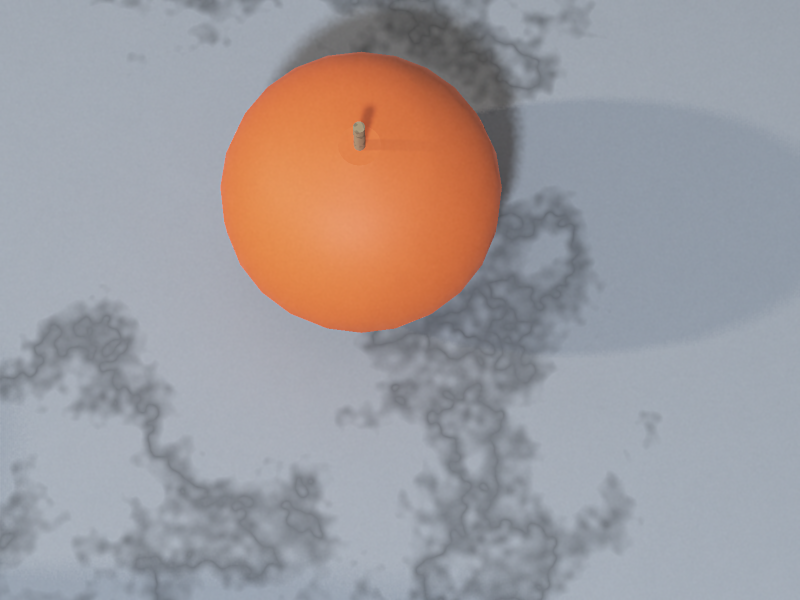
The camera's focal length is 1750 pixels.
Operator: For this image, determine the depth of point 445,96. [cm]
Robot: ~38.4 centimeters
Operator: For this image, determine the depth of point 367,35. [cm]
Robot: ~44.2 centimeters
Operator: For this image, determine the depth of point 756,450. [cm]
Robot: ~41.2 centimeters
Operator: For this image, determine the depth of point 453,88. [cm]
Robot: ~39.2 centimeters
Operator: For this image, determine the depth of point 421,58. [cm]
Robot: ~44.0 centimeters
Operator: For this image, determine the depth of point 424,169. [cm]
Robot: ~37.2 centimeters
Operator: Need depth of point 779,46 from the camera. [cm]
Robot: ~44.2 centimeters
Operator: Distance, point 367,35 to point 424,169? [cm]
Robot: ~8.2 centimeters
